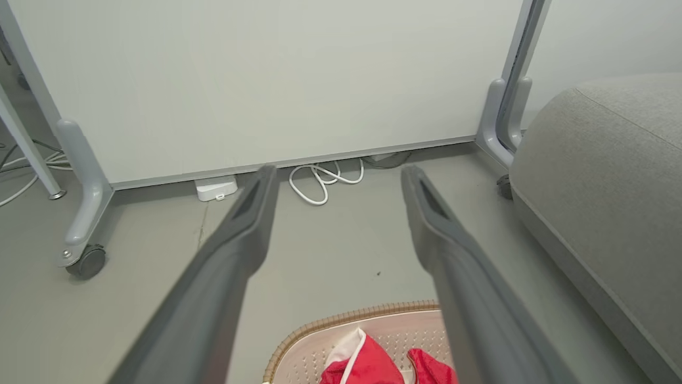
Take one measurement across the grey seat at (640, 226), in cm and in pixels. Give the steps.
True size ≈ 43.0 cm
Edge pixels: (640, 75), (640, 365)
Size in pixels = 365 - 75 = 290 px
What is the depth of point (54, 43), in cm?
52.2
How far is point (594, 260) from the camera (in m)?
0.46
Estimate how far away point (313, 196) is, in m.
0.78
